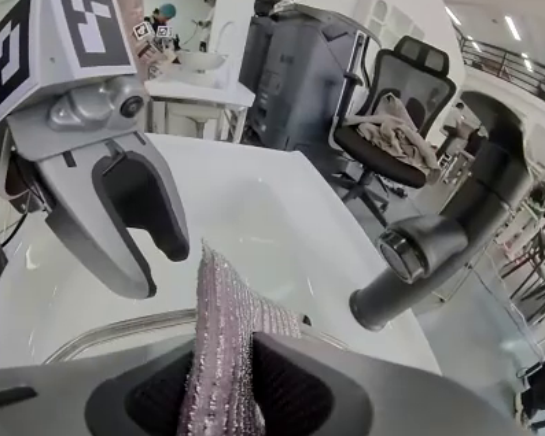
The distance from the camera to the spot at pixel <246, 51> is 1.43 metres.
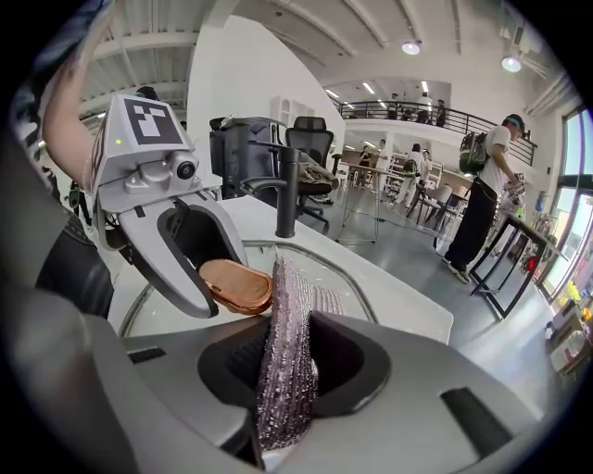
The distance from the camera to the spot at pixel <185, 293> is 0.07 metres.
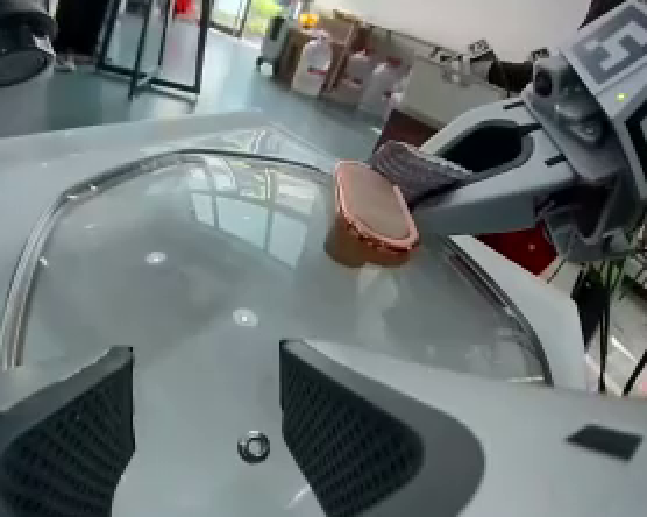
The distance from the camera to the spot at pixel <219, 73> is 2.36 metres.
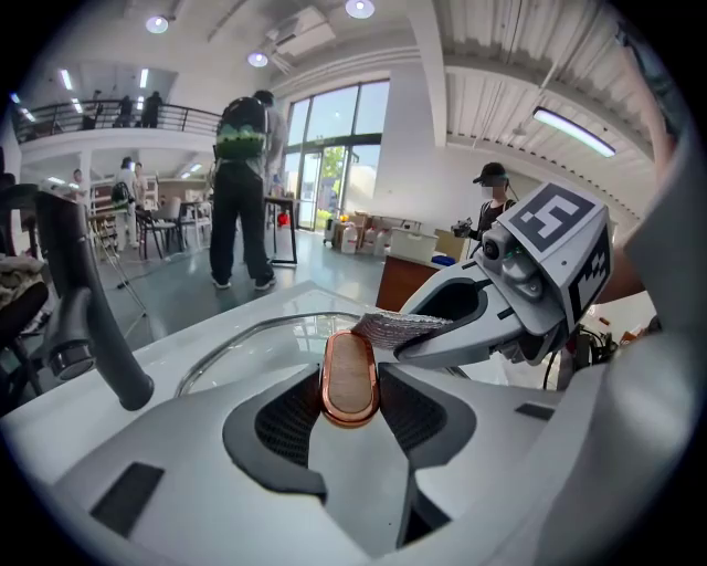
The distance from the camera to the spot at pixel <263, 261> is 1.21 metres.
